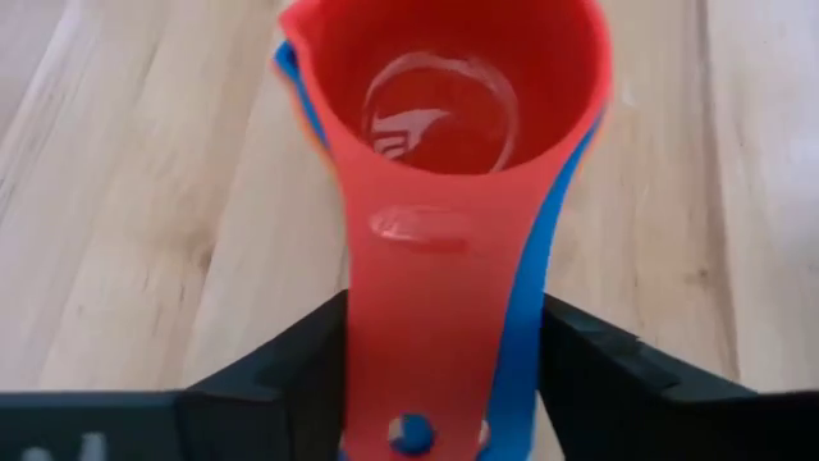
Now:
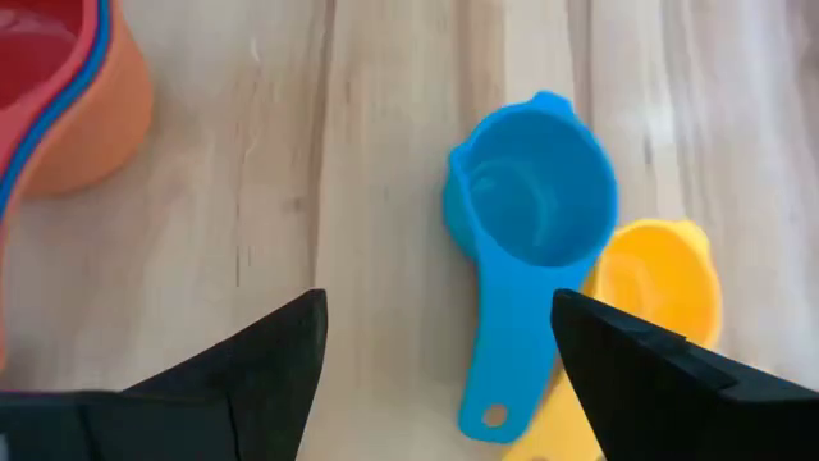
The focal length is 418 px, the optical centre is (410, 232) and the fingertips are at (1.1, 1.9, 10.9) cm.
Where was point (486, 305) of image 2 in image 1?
out of view
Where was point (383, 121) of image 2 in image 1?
[787, 170]
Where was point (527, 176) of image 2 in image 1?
out of view
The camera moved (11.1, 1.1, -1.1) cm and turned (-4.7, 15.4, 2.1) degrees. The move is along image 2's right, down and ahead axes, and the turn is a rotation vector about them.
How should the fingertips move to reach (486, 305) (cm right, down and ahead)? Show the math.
Match in image 1: out of view, so can't triangulate
Estimated depth ~ 15.5 cm
Right of the camera = (x - centre x) * depth / focal length = (486 - 410) * 15.5 / 418 = 2.8 cm
Down from the camera = (y - centre y) * depth / focal length = (305 - 232) * 15.5 / 418 = 2.7 cm
From the fingertips = (right, down, depth) - fingertips = (2.8, 2.7, 15.5) - (1.1, 1.9, 10.9) = (1.7, 0.8, 4.6) cm
Between the fingers? no
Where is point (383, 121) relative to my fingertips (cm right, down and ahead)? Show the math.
Match in image 1: (787, 170)
Lens distortion: small
With the camera's turn undone = (787, 170) rotated by (4.7, -15.4, -2.1) degrees = (621, 138)
Shift in x = 621 - 383 = 238 px
Pixels from centre = 621 - 410 = 211 px
Depth = (focal length * move right - pixels from centre * move ahead) / shift = (418 * 11.1 - 211 * (-1.1)) / 238 = (4639.8 - (-232.1)) / 238 = 4871.9 / 238 = 20.5 cm
Right of the camera = (x - centre x) * depth / focal length = (383 - 410) * 20.5 / 418 = -1.3 cm
Down from the camera = (y - centre y) * depth / focal length = (121 - 232) * 20.5 / 418 = -5.4 cm
From the fingertips = (right, down, depth) - fingertips = (-1.3, -5.4, 20.5) - (1.1, 1.9, 10.9) = (-2.4, -7.3, 9.6) cm
Between the fingers? no
